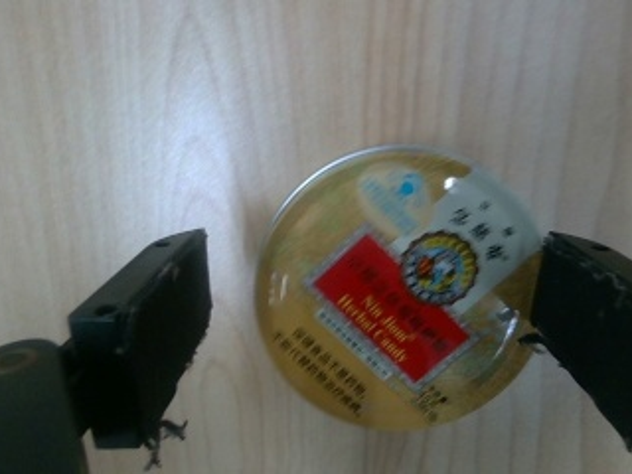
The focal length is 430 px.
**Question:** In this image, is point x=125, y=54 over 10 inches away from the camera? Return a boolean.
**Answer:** false

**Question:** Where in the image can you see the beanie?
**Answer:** beanie not visible

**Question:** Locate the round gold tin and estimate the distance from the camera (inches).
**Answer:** x=399, y=287, 4.0 inches

